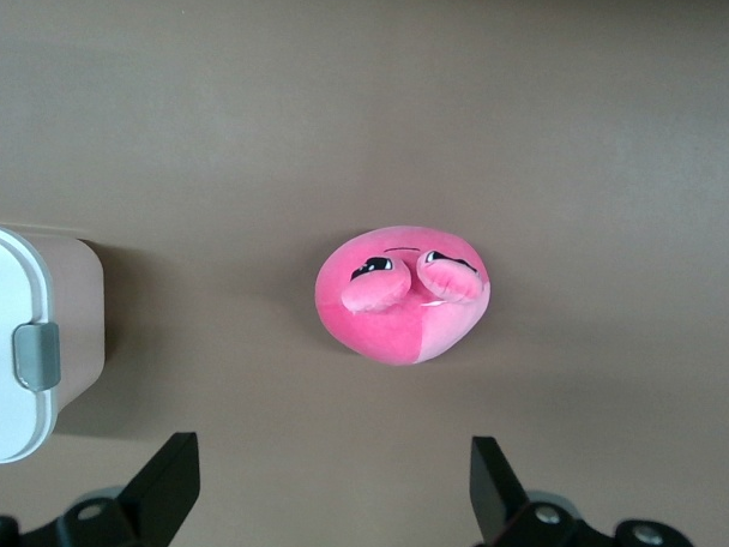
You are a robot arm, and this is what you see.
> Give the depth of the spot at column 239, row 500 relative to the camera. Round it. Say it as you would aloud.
Twenty-five inches
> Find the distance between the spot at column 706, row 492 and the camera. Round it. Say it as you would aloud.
Twenty-four inches
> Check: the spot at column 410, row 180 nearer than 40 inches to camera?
Yep
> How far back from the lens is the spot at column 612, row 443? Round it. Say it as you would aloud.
Twenty-three inches
